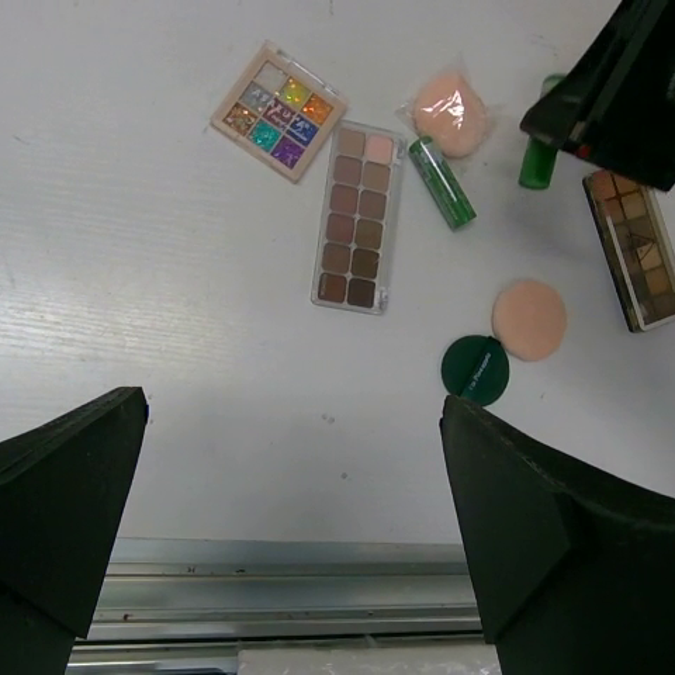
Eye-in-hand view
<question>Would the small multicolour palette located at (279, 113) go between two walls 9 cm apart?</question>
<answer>Yes</answer>
